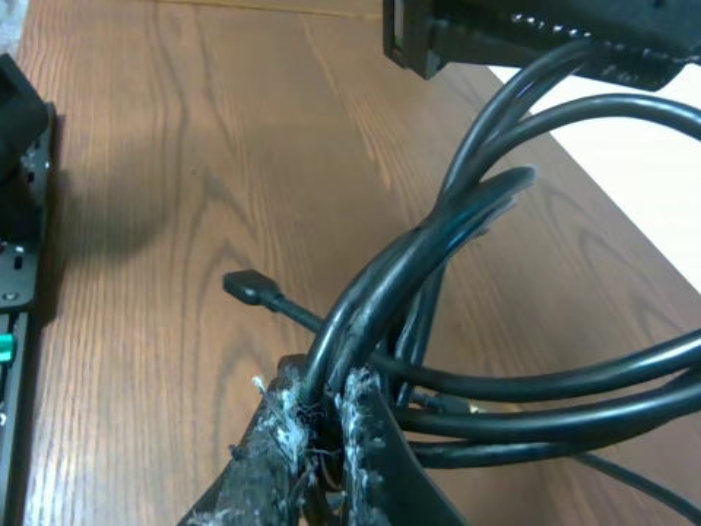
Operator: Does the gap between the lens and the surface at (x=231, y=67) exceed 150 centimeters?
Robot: no
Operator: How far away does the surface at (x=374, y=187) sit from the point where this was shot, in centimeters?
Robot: 60.6 centimeters
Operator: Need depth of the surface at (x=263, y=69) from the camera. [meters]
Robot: 0.737 meters
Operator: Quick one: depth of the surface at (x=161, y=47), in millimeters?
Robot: 715 millimeters
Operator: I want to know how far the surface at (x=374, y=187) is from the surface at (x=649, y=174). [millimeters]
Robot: 379 millimeters
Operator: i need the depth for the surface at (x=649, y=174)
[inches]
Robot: 26.4 inches
